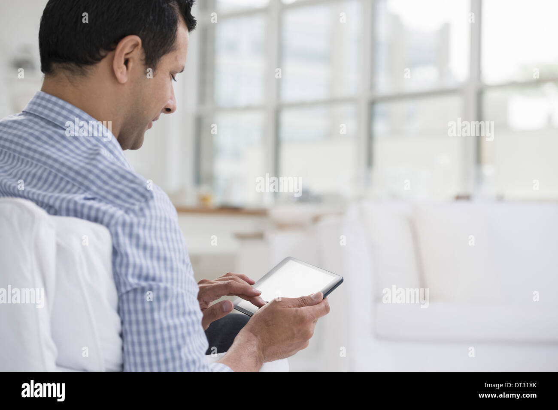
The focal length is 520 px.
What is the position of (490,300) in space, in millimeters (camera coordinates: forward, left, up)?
(2080, -854, -387)

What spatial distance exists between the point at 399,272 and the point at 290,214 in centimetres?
120

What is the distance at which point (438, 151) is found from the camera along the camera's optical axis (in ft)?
13.8

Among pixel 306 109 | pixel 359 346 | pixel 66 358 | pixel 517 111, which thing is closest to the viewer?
pixel 66 358

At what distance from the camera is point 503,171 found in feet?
12.9

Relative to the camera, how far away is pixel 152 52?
2.50ft

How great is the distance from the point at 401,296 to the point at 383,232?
0.92ft

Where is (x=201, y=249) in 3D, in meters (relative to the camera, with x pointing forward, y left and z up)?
(4.27, 0.64, -0.37)

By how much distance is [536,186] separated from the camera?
12.4 ft

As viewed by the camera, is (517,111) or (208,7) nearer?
(517,111)

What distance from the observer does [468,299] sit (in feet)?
6.79

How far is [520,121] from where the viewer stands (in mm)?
3820

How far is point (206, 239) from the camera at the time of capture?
4652mm

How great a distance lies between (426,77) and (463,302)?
8.70 feet

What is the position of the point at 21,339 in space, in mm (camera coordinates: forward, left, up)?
(584, 292, -153)

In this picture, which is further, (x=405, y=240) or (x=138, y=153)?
(x=138, y=153)

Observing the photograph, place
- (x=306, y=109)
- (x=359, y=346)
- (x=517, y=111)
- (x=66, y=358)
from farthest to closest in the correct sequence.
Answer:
(x=306, y=109)
(x=517, y=111)
(x=359, y=346)
(x=66, y=358)

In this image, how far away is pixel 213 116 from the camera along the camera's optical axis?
5.39 metres

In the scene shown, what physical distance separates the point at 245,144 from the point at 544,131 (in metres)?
2.69

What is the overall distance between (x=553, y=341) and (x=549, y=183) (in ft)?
6.65

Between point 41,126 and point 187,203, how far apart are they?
13.7ft

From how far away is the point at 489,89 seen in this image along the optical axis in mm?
3971

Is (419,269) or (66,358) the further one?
(419,269)
